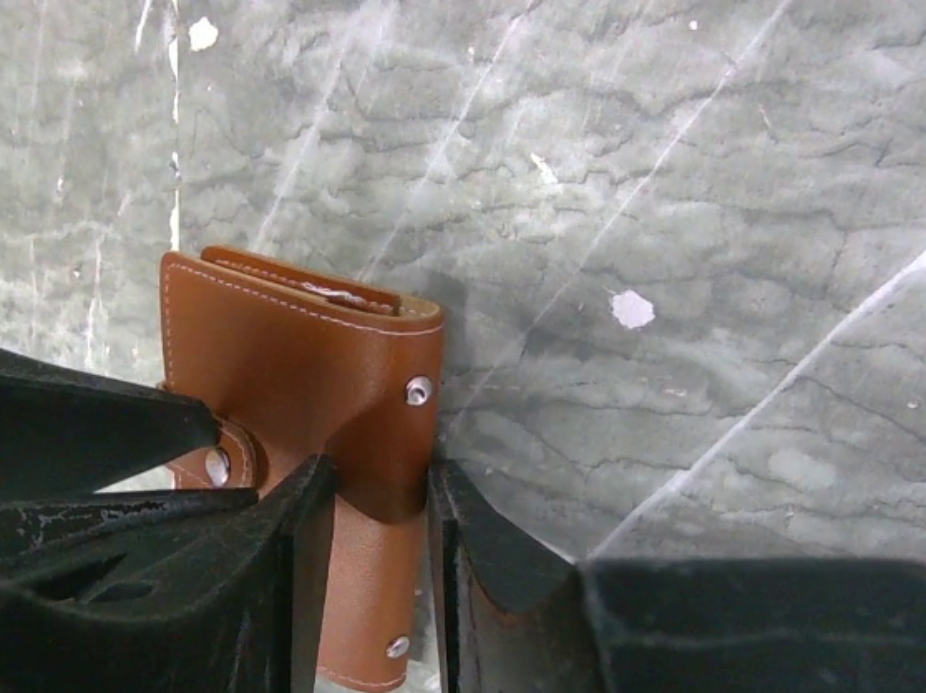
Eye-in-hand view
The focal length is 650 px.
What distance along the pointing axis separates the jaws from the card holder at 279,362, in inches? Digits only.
0.7
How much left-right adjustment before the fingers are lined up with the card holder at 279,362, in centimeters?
2.6 left
